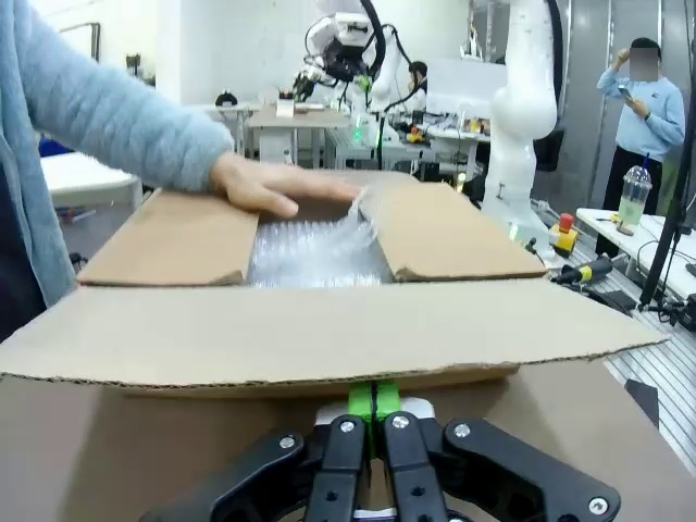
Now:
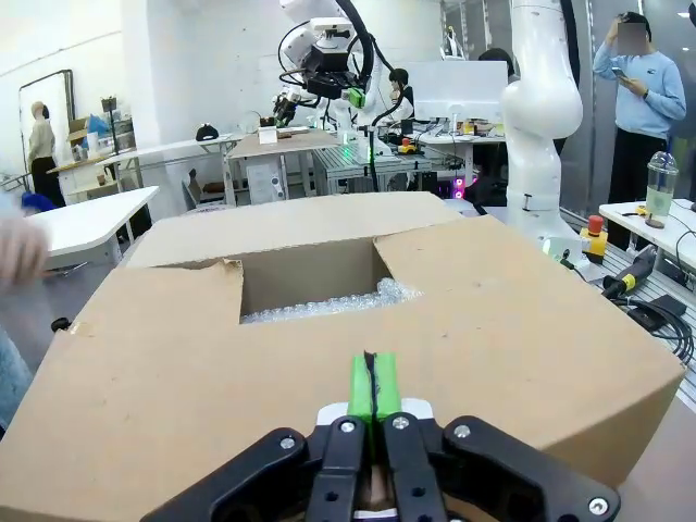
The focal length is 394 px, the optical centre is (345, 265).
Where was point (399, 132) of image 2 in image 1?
[410, 121]
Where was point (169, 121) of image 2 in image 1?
[190, 84]
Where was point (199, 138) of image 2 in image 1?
[218, 104]
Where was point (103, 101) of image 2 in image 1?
[128, 58]
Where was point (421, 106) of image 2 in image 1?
[433, 99]
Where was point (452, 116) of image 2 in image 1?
[461, 113]
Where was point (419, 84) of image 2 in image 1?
[434, 79]
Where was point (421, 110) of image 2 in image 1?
[433, 103]
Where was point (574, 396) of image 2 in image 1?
[457, 273]
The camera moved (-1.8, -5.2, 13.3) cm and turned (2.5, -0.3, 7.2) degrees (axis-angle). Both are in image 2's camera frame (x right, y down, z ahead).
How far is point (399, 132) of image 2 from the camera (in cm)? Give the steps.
Match in image 1: (410, 121)
Lens distortion: too large to triangulate
Estimated depth ~ 285.8 cm
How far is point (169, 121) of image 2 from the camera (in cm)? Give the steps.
Match in image 1: (190, 84)
Lens distortion: too large to triangulate
Estimated depth ~ 327.6 cm
